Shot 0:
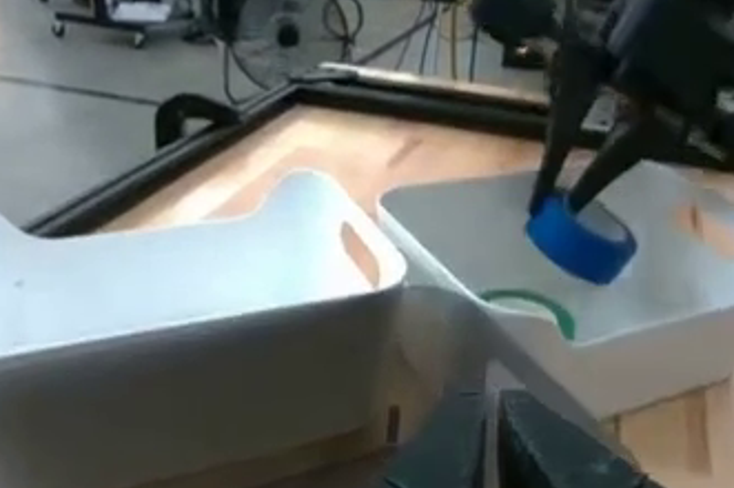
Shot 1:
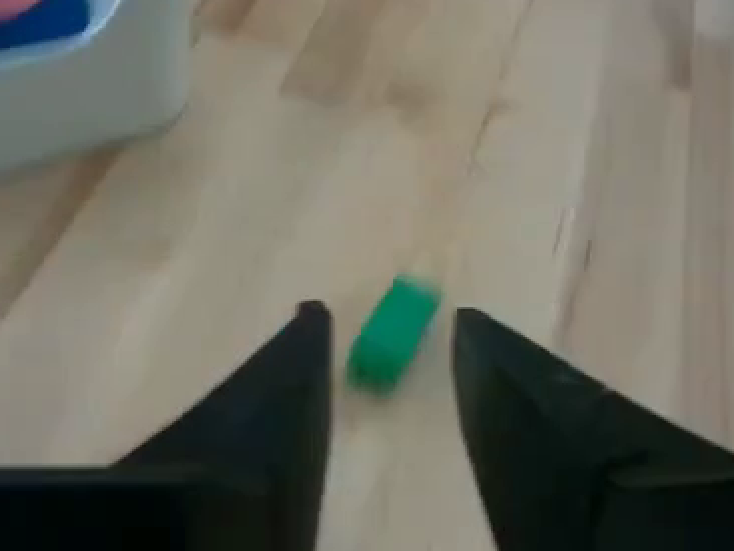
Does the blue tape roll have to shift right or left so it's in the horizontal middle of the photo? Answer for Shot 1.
right
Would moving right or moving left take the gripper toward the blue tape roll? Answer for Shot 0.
right
